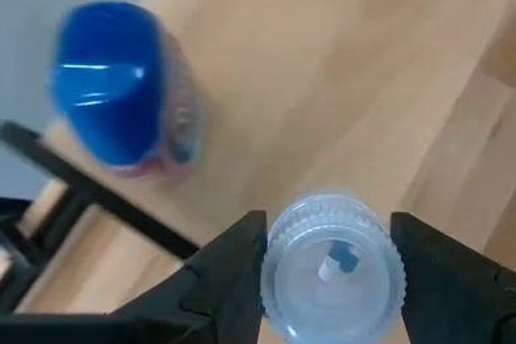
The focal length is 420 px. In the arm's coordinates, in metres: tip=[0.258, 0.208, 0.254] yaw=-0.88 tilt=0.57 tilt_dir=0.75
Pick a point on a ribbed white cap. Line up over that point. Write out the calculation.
Ribbed white cap: at (331, 274)
Going straight down, the gripper lands at: (335, 233)
Offset right in the image ≈ -0.001 m
Offset up in the image ≈ -0.009 m
Image right, in the arm's axes = (cos(yaw), sin(yaw)) = (cos(-0.88), sin(-0.88)) = (0.637, -0.771)
Image up, in the arm's axes = (-sin(yaw), cos(yaw)) = (0.771, 0.637)
Move = offset right · image right + offset up · image up = -0.001 · (0.637, -0.771) + (-0.009) · (0.771, 0.637) = (-0.008, -0.005) m
Target = tip + move = (0.258, 0.208) + (-0.008, -0.005) = (0.250, 0.203) m
Length of the move = √((-0.008)² + (-0.005)²) = 0.009 m
Lined up to begin with (within 0.02 m)? 0.009 < 0.02, so yes
